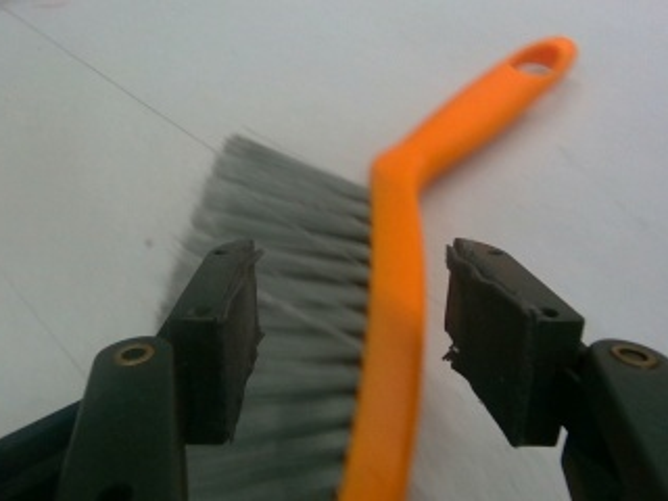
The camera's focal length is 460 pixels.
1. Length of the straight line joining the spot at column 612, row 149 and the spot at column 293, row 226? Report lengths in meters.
0.131 m
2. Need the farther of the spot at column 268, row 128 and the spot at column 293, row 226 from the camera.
the spot at column 268, row 128
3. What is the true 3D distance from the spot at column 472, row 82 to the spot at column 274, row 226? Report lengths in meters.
0.110 m
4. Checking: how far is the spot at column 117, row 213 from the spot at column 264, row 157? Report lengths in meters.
0.063 m
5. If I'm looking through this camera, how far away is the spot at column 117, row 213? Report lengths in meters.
0.176 m
